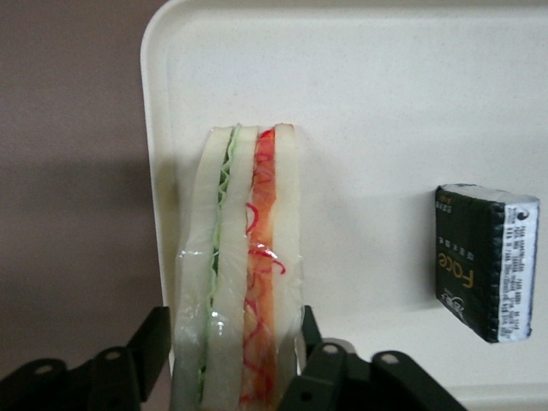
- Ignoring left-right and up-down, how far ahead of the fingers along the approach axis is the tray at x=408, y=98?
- 5.0cm or so.
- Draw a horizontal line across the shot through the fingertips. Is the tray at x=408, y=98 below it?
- No.
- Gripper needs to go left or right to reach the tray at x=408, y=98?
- right
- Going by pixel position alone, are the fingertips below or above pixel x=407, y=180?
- In the camera image, the fingertips are below pixel x=407, y=180.
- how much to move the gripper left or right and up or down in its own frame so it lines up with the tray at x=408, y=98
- It's 9.0cm to the right and 11.1cm up in the gripper's frame.
